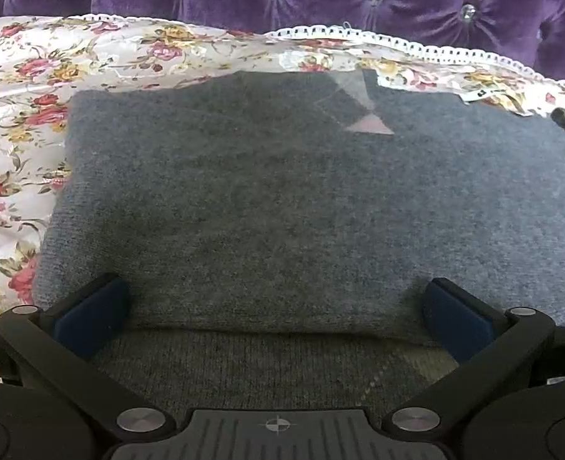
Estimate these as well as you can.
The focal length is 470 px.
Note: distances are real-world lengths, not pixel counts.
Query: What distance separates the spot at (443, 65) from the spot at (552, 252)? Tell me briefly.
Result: roughly 23.9 centimetres
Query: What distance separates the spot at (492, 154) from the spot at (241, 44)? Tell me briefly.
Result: roughly 19.8 centimetres
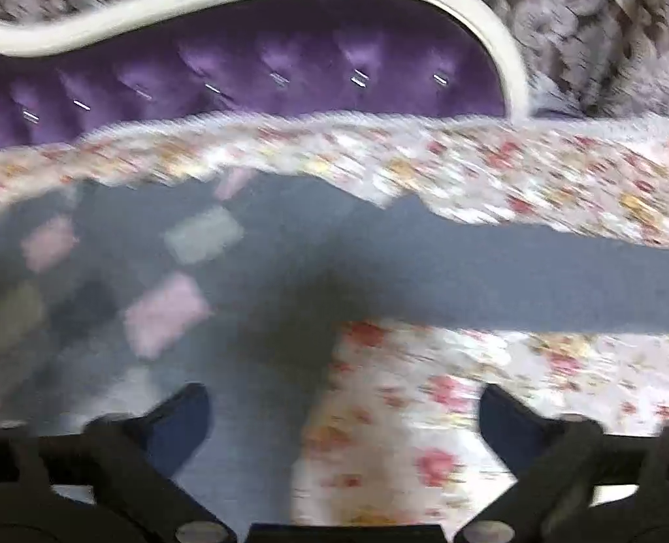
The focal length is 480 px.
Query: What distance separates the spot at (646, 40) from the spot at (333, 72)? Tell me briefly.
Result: roughly 40.8 centimetres
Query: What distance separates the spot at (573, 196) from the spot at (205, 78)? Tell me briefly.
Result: roughly 43.8 centimetres
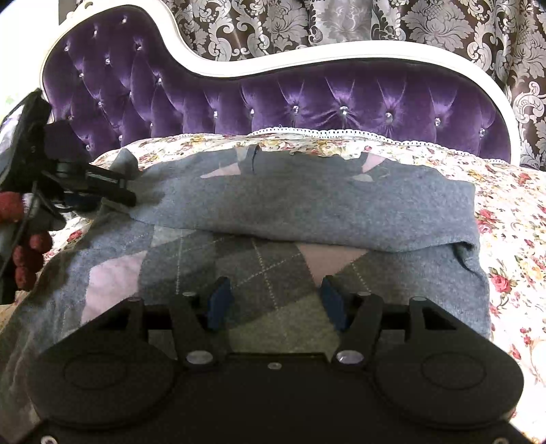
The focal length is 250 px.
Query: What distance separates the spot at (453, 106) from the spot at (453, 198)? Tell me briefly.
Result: roughly 25.9 centimetres
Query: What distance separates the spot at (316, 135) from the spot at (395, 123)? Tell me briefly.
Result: roughly 14.9 centimetres
